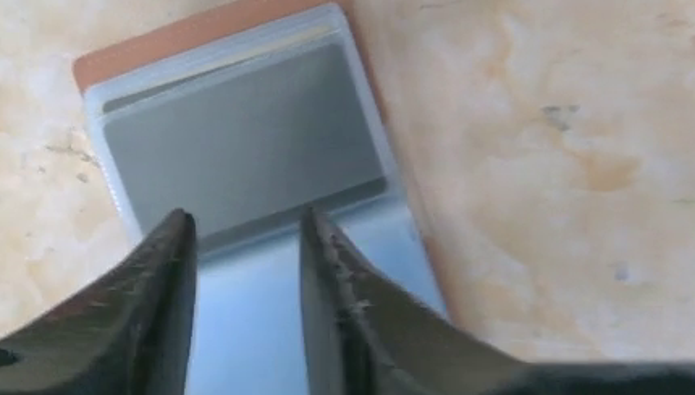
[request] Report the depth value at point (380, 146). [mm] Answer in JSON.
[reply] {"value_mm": 238}
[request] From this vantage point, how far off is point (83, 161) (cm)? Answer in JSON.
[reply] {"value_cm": 25.2}
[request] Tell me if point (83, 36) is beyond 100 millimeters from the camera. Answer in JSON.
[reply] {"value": true}
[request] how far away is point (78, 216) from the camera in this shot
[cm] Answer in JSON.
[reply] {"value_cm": 25.3}
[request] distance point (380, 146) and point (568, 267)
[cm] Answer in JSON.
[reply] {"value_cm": 7.9}
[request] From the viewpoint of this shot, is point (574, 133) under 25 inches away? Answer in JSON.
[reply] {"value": true}
